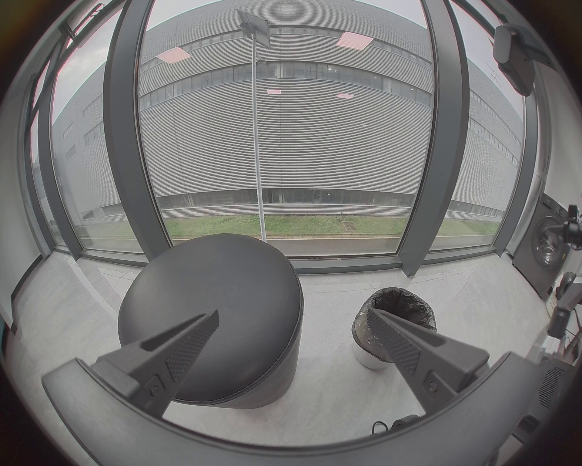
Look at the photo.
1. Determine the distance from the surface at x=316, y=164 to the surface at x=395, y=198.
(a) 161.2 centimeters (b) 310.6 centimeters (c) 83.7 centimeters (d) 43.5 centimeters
d
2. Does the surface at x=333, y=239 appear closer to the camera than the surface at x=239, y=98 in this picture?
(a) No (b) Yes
a
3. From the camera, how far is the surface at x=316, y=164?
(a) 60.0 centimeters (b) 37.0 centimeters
a
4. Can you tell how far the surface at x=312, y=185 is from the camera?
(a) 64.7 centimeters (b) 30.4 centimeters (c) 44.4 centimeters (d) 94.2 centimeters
a
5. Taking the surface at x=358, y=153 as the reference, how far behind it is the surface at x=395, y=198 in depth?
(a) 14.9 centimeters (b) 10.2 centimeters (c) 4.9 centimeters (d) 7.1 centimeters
b
